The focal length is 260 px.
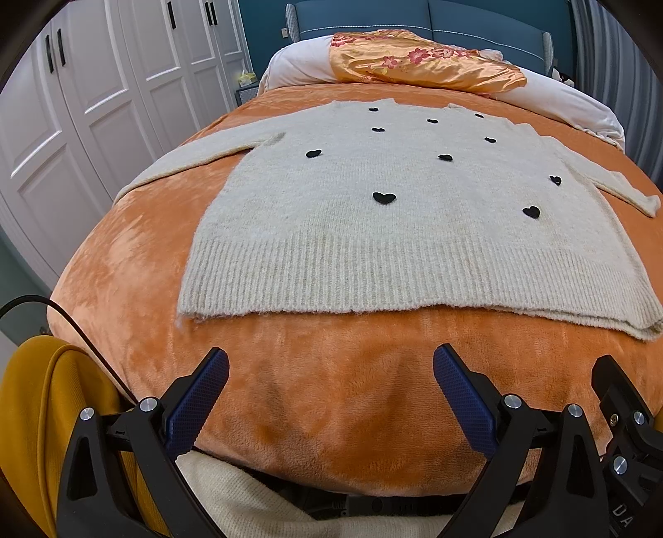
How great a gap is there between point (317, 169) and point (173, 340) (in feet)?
0.733

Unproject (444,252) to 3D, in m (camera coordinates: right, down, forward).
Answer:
(0.082, -0.019, 0.175)

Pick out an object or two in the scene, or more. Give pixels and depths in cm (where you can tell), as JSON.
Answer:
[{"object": "black cable", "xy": [84, 336]}, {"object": "orange floral cloth", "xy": [423, 68], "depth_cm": 62.4}, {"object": "cream knit sweater", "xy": [393, 231], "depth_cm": 19.3}]

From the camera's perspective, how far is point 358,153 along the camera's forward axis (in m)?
0.290

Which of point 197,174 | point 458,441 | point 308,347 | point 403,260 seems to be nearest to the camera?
point 458,441

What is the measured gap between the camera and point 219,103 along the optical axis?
128.5 cm

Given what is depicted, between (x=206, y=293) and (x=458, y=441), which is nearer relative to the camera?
(x=458, y=441)

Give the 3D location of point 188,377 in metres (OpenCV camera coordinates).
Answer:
(-0.055, 0.037, 0.081)

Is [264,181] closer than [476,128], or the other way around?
[264,181]

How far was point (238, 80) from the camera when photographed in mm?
1393

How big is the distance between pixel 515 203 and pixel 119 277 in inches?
16.38

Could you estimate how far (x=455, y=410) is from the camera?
3.33 inches

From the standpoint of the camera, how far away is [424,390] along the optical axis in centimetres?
12.8

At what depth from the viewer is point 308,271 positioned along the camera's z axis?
17.4 centimetres

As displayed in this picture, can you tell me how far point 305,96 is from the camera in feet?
2.059

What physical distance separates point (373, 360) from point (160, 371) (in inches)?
5.68

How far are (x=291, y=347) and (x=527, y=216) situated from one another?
9.56 inches

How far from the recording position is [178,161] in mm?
366
